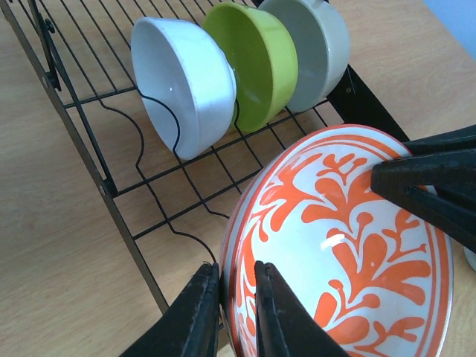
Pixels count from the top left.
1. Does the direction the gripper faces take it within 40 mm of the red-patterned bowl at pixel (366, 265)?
Nope.
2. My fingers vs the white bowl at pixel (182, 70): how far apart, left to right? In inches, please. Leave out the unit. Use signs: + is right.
-1.4
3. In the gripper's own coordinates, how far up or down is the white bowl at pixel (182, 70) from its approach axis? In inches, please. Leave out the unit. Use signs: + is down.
-2.0
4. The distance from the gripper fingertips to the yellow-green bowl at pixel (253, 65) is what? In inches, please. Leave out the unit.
9.6
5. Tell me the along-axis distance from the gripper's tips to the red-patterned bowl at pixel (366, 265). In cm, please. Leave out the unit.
4.9
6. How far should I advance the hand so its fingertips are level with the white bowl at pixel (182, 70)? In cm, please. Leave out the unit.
12.6
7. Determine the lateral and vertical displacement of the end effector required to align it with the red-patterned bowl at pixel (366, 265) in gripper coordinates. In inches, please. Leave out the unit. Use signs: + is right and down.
[2.7, 1.6]
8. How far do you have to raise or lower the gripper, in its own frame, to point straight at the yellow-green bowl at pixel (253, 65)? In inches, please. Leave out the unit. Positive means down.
-1.8
